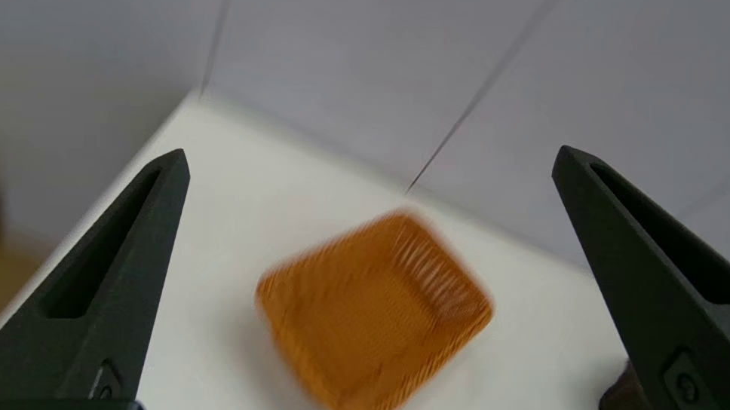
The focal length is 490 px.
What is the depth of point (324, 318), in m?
0.645
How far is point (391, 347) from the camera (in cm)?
65.7
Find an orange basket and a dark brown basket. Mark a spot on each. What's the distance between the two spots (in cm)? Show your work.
Orange basket: at (373, 316), depth: about 67.7 cm
Dark brown basket: at (621, 407), depth: about 69.5 cm
Difference across the image: about 38.5 cm
Depth difference = 69.5 - 67.7 = 1.8 cm
Distance = sqrt(difference across the image^2 + depth difference^2) = sqrt(38.5^2 + 1.8^2) = 38.5 cm
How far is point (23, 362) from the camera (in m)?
0.064
